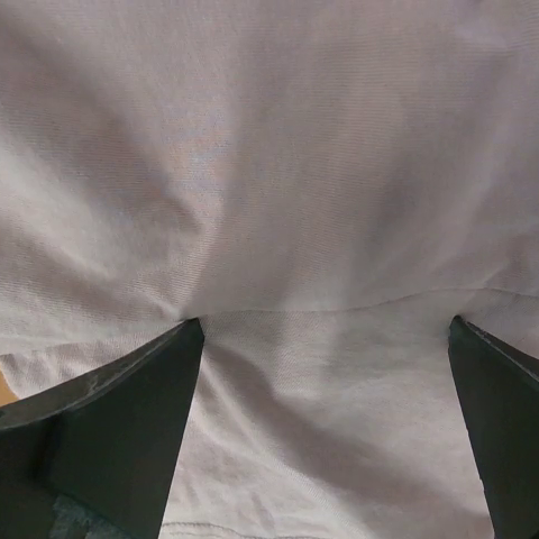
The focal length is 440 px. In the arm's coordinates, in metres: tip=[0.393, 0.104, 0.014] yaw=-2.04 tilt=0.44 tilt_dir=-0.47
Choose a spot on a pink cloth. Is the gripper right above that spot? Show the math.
Pink cloth: pixel (331, 202)
Where the gripper would land: (323, 331)
Offset right in the image ≈ 0.003 m
Offset up in the image ≈ 0.047 m
Image right, in the arm's axes = (cos(yaw), sin(yaw)) = (cos(-2.04), sin(-2.04)) = (-0.452, -0.892)
Image up, in the arm's axes = (-sin(yaw), cos(yaw)) = (0.892, -0.452)
Move = offset right × image right + offset up × image up = 0.003 × (-0.452, -0.892) + 0.047 × (0.892, -0.452) = (0.041, -0.024) m
Target = tip + move = (0.393, 0.104) + (0.041, -0.024) = (0.434, 0.080) m
Length of the move = √(0.041² + (-0.024)²) = 0.048 m
Lined up (within 0.02 m)? 0.048 ≥ 0.02, so no
